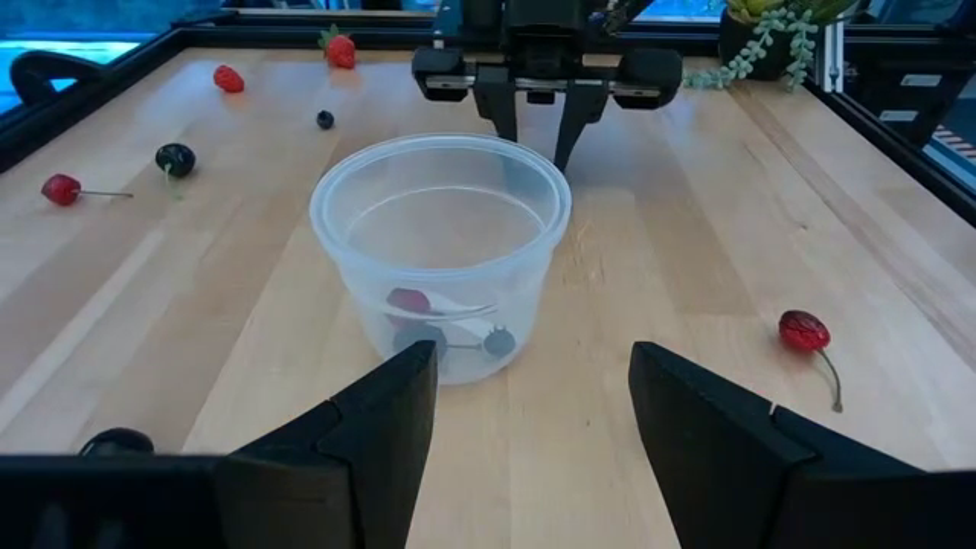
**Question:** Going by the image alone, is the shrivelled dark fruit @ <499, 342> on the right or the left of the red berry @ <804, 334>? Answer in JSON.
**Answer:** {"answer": "left"}

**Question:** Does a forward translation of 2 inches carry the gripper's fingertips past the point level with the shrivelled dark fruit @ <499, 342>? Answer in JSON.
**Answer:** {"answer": false}

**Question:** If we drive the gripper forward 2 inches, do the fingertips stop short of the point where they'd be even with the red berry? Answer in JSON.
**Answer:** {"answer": true}

